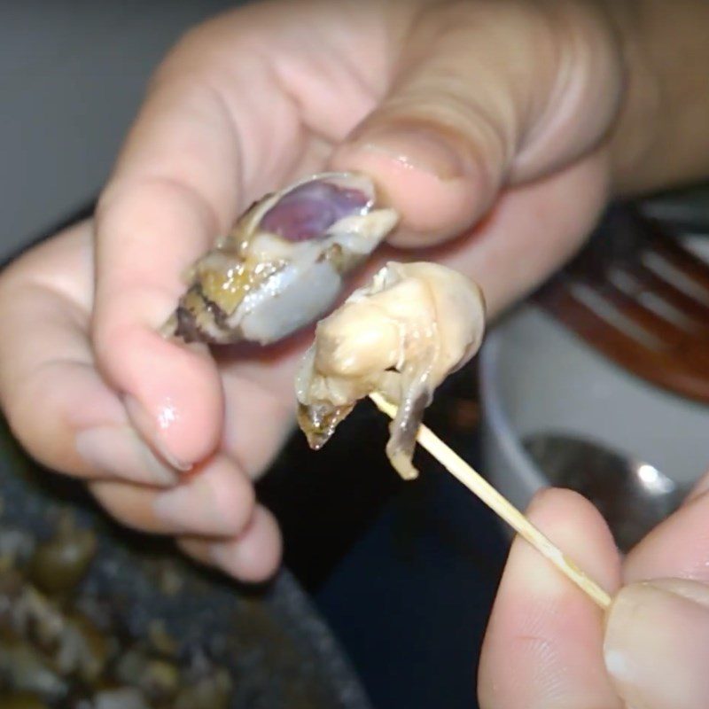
The dark purple snail part closer than the wooden skewer? (Y/N)
N
the point at (322, 202) further than 20 centimeters from cam
(Y/N)
Y
What distance separates the point at (328, 66) from the camera? In centimeters, please. Leave out the unit.
33.8
How far into the scene is the point at (236, 261), counting from the camera? In centimeters, please. Leave out the unit.
25.6
